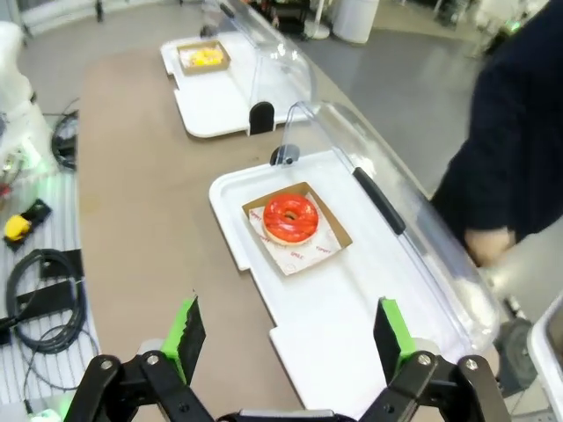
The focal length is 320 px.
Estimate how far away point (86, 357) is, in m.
0.49
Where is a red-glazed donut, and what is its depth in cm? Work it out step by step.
Location: (290, 214)
Opposite edges: (263, 219), (318, 219)
Apparent size = 318 - 263 = 55 px
Actual size: about 8.8 cm
Distance from the camera = focal length * actual size / apparent size = 320 * 8.8 / 55 = 51.2 cm
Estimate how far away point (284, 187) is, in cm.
54.4
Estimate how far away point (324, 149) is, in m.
0.62
